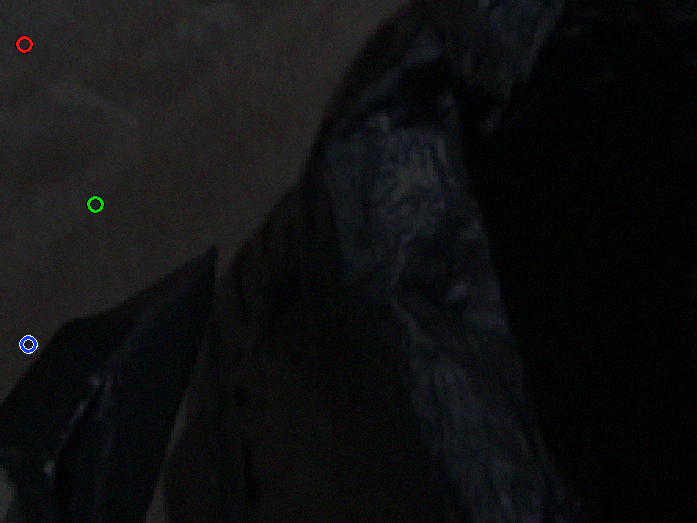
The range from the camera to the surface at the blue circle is 37.2 cm.
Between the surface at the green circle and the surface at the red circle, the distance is 10.4 cm.
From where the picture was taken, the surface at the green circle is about 41.3 cm away.
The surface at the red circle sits 43.9 cm from the camera.
